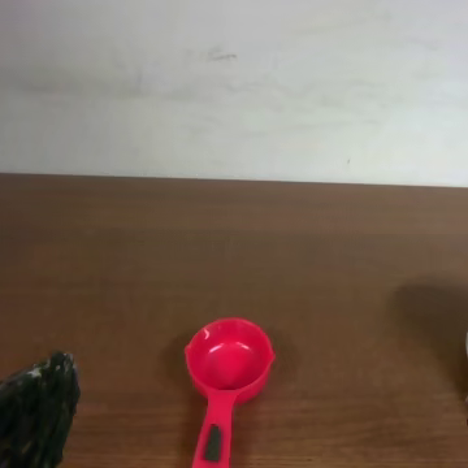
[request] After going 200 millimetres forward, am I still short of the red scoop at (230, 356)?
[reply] no
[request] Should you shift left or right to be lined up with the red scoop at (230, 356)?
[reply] left
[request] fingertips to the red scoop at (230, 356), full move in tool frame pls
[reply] 37 millimetres to the left, 141 millimetres down, 164 millimetres forward
